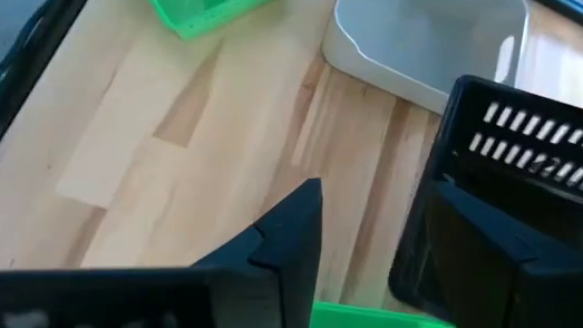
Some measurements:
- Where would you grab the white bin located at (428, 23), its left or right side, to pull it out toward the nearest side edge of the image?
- Right.
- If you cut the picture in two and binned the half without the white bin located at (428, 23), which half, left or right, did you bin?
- Left.
